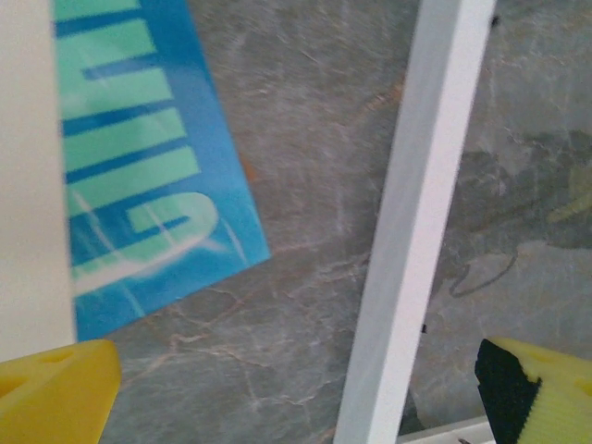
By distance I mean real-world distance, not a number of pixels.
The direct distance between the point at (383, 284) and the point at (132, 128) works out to 130 mm.
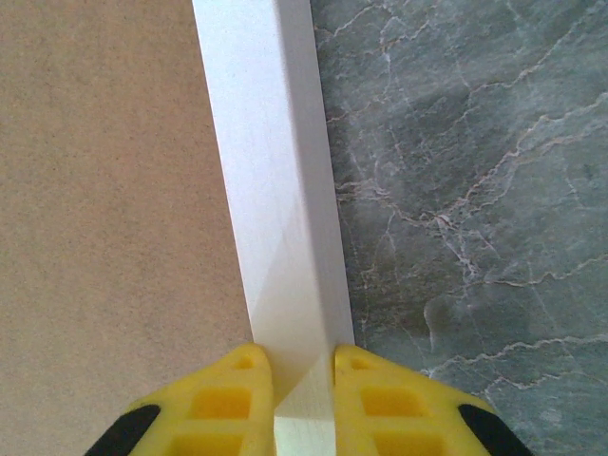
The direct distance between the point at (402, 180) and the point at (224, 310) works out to 70 mm.
